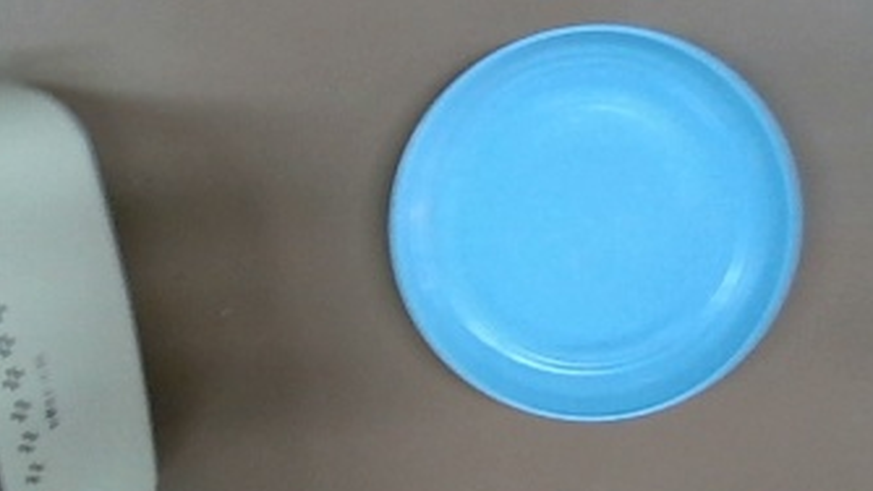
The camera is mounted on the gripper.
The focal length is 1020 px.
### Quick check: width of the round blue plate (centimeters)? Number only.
20.2

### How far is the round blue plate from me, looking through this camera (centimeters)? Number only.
51.1

